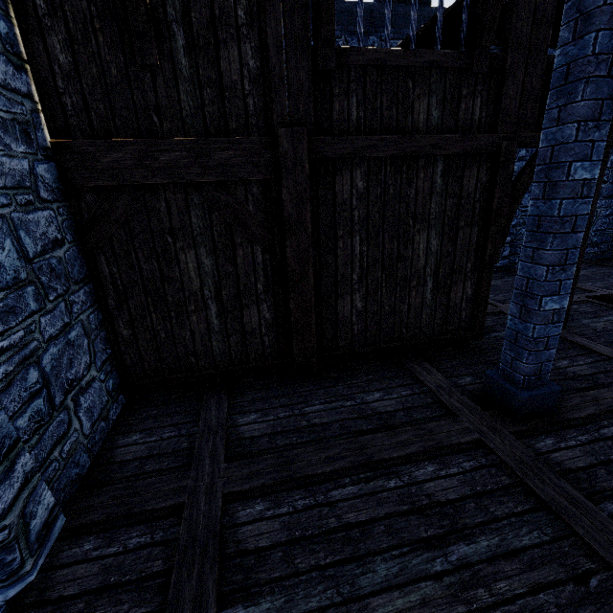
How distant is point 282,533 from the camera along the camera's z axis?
244cm

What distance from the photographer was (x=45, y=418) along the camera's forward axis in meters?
2.62

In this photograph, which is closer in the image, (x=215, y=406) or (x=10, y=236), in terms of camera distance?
(x=10, y=236)

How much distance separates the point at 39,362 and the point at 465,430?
417cm

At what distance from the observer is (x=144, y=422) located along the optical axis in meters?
3.76

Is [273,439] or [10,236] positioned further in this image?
[273,439]

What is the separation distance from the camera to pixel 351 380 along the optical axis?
440 centimetres

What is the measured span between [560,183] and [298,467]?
3.57 metres

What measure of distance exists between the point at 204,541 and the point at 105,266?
3.05 metres

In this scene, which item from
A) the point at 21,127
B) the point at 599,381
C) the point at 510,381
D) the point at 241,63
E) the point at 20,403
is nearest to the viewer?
the point at 20,403

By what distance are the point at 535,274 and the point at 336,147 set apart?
8.49 ft

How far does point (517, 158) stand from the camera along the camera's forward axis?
28.9 ft

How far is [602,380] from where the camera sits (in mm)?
4109

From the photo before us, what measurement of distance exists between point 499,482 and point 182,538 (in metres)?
2.75

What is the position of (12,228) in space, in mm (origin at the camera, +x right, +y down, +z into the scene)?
(-2391, -636, 2496)

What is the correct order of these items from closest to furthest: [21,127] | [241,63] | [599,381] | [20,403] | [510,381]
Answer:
1. [20,403]
2. [21,127]
3. [241,63]
4. [510,381]
5. [599,381]

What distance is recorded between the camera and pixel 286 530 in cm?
246

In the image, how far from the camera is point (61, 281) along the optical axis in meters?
3.07

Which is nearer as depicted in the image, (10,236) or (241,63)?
(10,236)

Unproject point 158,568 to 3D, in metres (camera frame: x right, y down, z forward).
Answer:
(-1.08, 1.92, 2.24)

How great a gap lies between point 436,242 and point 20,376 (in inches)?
189

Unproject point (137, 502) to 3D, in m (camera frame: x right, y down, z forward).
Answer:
(-1.50, 1.74, 2.72)

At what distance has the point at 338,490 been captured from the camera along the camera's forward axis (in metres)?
2.76
